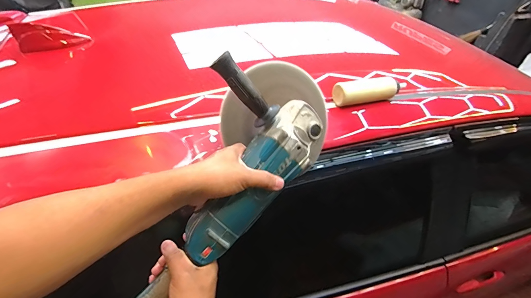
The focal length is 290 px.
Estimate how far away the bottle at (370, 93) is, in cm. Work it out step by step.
Endpoints: (331, 95), (400, 85)
Physical size ≈ 16.4 cm
Apparent size = sqrt((400 - 331)^2 + (95 - 85)^2) = 70 px
Distance from the camera = focal length * physical size / apparent size = 290 * 16.4 / 70 = 67.9 cm
